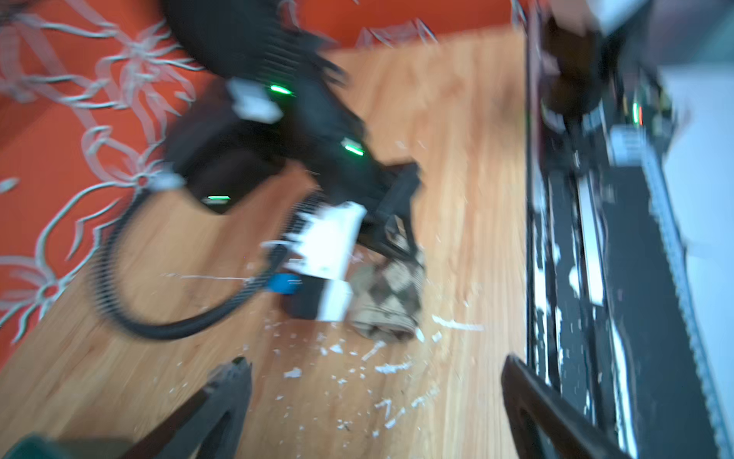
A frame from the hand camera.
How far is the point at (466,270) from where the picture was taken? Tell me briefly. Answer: Estimated at 29.4 cm.
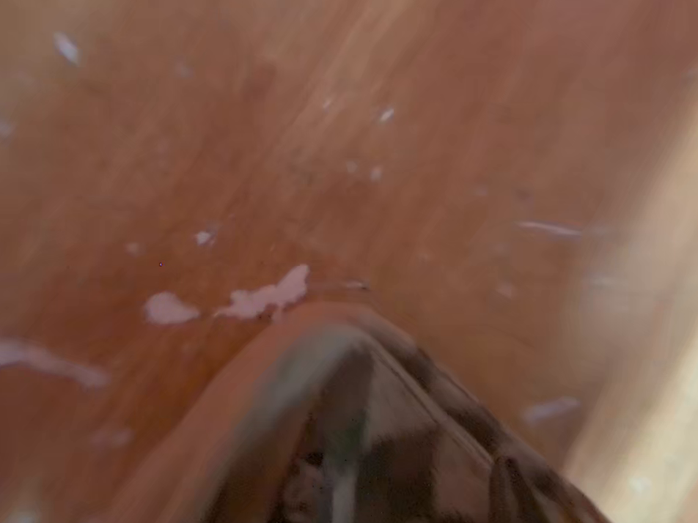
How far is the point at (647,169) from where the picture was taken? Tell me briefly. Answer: Estimated at 13.0 cm.
